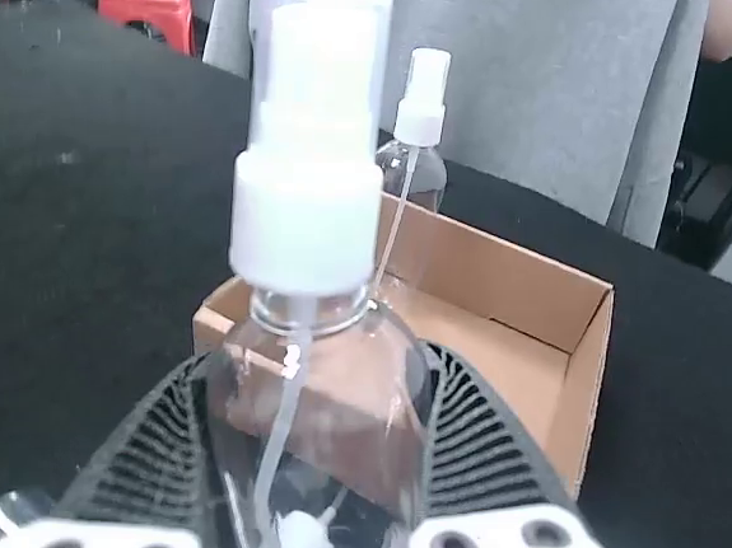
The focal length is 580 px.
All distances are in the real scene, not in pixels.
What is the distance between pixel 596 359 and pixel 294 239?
21.5 centimetres

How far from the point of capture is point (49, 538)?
0.241 ft

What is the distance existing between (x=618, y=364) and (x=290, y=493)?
0.279m

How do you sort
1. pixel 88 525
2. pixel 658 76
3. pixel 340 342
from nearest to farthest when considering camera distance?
pixel 88 525 → pixel 340 342 → pixel 658 76

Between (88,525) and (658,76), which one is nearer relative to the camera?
(88,525)

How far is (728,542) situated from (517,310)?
0.469ft

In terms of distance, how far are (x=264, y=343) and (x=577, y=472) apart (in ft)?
0.505

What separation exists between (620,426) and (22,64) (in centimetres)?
53.5

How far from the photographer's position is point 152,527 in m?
0.077

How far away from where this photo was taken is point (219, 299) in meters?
0.242

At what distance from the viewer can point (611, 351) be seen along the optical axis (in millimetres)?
342

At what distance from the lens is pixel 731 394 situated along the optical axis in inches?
13.05

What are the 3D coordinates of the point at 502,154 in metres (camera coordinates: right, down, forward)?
(0.142, -0.125, 0.604)

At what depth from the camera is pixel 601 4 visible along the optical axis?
506 mm

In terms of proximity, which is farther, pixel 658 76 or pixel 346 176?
pixel 658 76

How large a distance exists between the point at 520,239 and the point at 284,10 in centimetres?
36.6

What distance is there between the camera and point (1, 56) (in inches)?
19.52

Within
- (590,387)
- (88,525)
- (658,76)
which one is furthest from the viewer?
(658,76)

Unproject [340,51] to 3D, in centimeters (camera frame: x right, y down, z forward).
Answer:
(-0.4, -3.1, 8.0)

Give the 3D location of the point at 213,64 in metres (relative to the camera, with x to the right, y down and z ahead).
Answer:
(-0.181, -0.249, 0.673)

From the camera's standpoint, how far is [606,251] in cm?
42.7

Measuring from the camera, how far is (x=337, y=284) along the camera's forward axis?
9.4 centimetres
